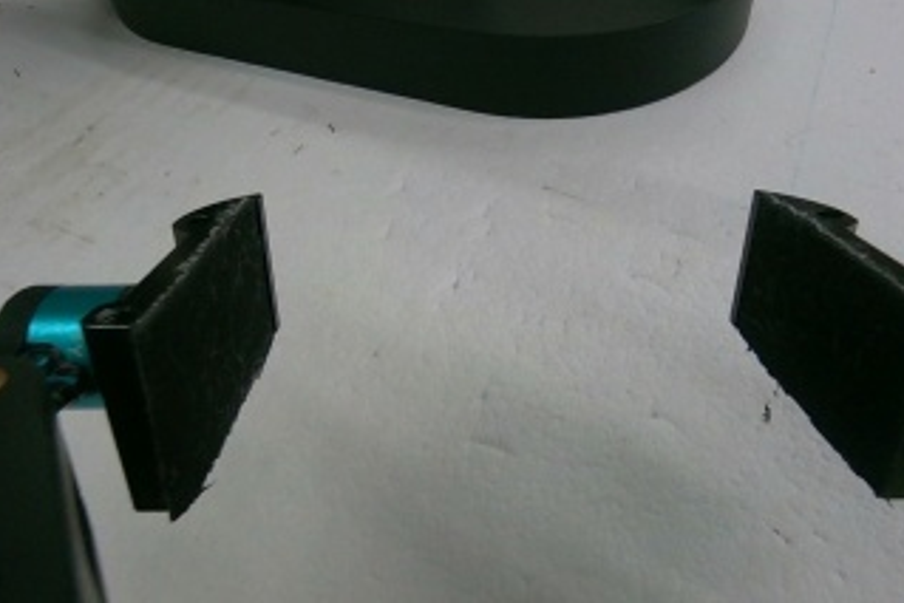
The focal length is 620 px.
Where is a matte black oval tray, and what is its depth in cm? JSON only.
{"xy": [503, 18], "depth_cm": 24.5}
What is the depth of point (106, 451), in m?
0.137
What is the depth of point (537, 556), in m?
0.116
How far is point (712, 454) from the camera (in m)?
0.126
